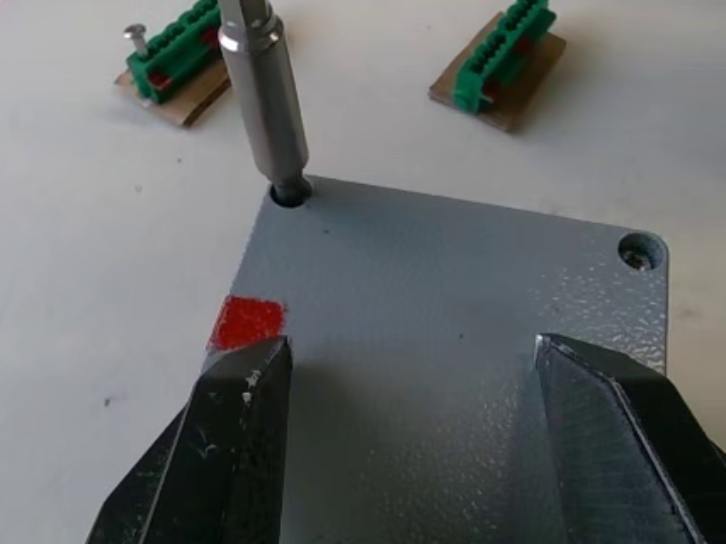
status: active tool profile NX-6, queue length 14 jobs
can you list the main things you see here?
grey panel, metal driver bit, green connector-like blocks, a screw, black gripper fingers
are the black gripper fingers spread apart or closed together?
spread apart
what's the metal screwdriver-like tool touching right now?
a corner hole of the grey panel
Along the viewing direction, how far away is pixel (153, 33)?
0.229 m
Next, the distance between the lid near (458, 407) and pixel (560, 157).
0.123 m
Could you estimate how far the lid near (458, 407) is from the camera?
0.093 m
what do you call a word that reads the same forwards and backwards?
a palindrome
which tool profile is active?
the active tool profile is NX-6.
